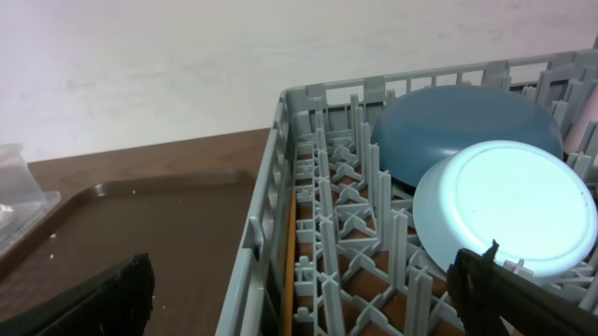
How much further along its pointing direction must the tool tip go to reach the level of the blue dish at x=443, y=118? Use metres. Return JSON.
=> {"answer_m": 0.236}
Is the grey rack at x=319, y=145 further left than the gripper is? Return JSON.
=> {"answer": false}
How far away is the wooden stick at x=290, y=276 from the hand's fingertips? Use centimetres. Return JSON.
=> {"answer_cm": 18.9}
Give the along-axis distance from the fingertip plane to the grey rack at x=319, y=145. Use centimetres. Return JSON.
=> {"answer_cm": 32.6}
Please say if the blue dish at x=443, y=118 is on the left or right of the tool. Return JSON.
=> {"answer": "right"}
